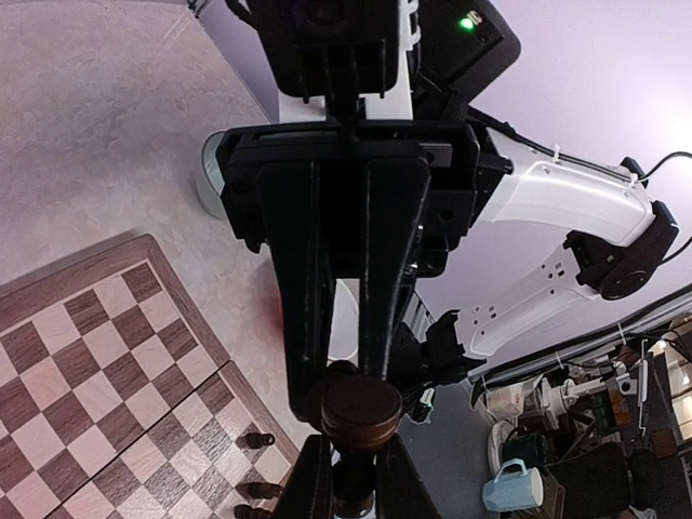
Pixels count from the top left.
pixel (447, 446) observed depth: 617 millimeters
distance between pixel (447, 446) and pixel (98, 23): 881 millimeters
lens-to-pixel (98, 23) distance: 383 millimeters
pixel (442, 391) z-depth: 688 millimeters
measured depth of pixel (619, 302): 624 millimeters
